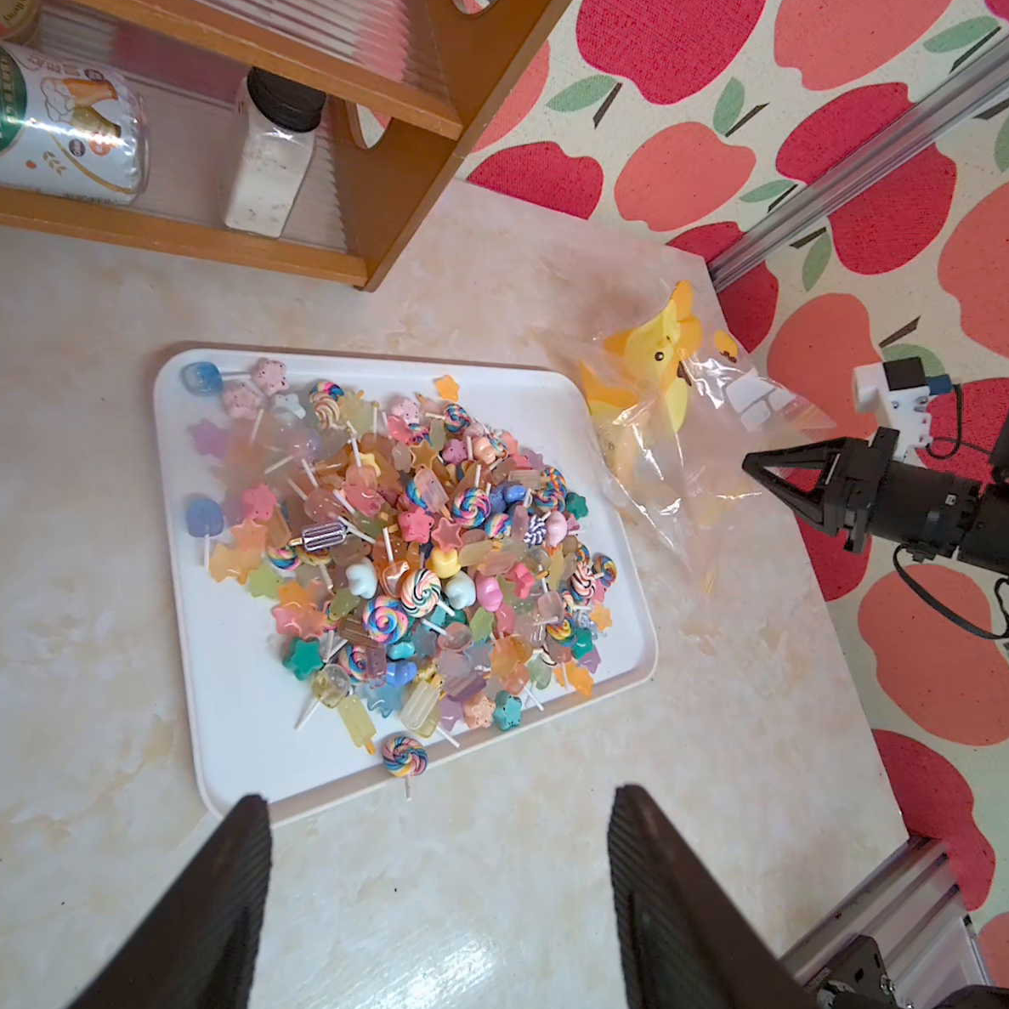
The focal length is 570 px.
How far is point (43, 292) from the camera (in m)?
0.340
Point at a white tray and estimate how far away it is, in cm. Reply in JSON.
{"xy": [303, 768], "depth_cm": 32.9}
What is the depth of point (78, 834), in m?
0.272
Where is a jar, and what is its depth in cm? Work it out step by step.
Pixel: (280, 109)
Opposite edges: (233, 145), (308, 163)
Size in pixels = sqrt((308 - 233)^2 + (163 - 145)^2) = 77 px
Real size: about 4.4 cm
Distance from the camera = focal length * real size / size in pixels = 570 * 4.4 / 77 = 32.6 cm
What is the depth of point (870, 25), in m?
0.552
